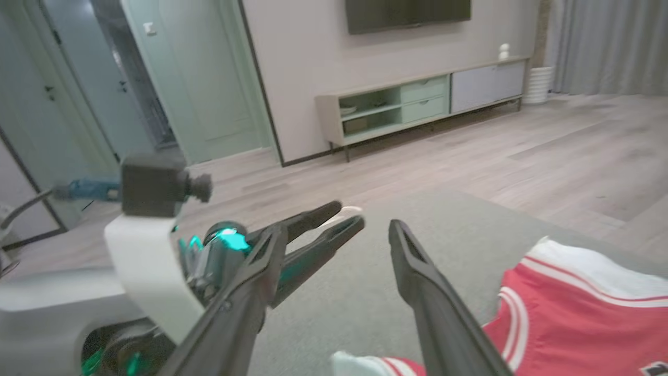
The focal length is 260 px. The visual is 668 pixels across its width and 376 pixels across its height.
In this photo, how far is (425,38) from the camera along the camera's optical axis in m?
2.199

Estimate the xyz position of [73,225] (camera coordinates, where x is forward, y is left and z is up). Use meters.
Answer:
(1.801, 1.897, -0.121)

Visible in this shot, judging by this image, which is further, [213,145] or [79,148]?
[213,145]

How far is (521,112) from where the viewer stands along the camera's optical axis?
2434mm

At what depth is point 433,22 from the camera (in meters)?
2.089

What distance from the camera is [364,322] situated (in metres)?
0.292

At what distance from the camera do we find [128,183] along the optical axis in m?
0.121

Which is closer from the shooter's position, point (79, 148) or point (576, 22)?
point (79, 148)

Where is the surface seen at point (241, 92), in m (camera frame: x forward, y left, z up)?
(2.643, 0.954, 1.209)

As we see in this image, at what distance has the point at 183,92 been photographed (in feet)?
8.048

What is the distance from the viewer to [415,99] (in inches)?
79.00

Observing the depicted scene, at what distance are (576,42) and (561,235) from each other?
3678mm

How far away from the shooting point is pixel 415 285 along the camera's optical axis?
0.081m

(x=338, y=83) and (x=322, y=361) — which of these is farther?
(x=338, y=83)

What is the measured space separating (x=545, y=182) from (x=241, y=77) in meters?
2.657

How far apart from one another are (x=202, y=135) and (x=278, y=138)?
110.2 centimetres

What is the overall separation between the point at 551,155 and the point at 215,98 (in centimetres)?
281.4
